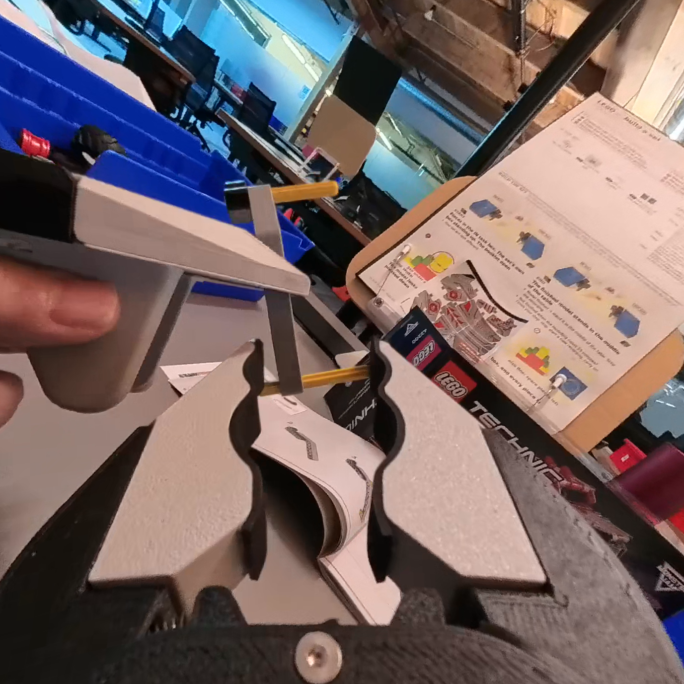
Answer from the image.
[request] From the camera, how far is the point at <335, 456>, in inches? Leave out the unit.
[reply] 11.5
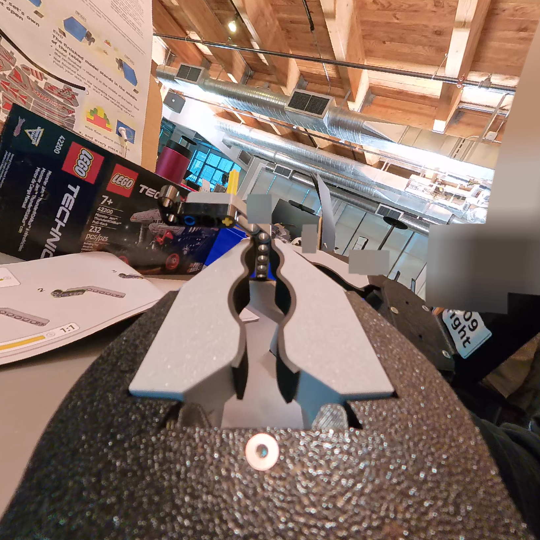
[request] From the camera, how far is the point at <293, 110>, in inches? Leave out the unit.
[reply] 156.1
